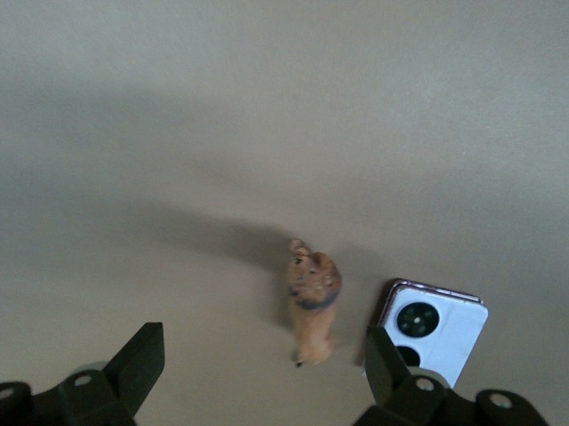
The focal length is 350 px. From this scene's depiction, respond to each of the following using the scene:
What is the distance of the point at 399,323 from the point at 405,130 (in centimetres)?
14.3

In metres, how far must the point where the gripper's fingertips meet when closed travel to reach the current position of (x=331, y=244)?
0.112

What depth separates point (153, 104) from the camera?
23.5cm

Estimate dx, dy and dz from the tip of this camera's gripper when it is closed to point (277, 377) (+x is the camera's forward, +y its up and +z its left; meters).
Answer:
(0.132, -0.077, -0.002)

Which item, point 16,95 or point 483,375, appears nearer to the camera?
point 16,95

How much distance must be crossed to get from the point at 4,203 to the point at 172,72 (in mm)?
167

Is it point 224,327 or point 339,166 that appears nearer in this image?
point 339,166

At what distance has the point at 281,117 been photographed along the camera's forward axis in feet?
0.766

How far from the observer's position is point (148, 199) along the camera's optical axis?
25.4cm

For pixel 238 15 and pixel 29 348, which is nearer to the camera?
pixel 238 15

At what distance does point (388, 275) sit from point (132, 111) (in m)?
0.221

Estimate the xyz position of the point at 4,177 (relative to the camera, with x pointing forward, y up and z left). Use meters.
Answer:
(0.254, 0.030, 0.211)

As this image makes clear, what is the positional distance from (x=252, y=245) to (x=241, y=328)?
0.075m

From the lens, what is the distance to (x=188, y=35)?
0.727 feet

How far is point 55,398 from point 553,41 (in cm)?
30.7

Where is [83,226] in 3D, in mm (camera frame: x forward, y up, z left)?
(263, -8, 157)

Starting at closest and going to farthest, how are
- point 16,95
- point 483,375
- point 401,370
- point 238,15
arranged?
1. point 401,370
2. point 238,15
3. point 16,95
4. point 483,375

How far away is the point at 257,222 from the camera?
0.256 meters

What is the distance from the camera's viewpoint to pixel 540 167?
23.6 centimetres

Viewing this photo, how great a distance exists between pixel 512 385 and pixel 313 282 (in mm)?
223

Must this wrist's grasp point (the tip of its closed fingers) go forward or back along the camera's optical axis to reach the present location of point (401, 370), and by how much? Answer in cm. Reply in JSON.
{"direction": "back", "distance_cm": 4.9}

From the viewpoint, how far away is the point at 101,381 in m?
0.106

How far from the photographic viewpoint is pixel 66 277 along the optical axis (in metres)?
0.276

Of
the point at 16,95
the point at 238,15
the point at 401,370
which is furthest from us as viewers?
the point at 16,95

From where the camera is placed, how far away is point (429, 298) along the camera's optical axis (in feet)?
0.842

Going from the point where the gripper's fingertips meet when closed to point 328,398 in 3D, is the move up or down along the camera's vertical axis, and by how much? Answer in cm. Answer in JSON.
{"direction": "down", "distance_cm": 9.8}

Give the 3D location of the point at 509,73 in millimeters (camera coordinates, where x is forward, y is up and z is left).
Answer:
(220, 93, -143)
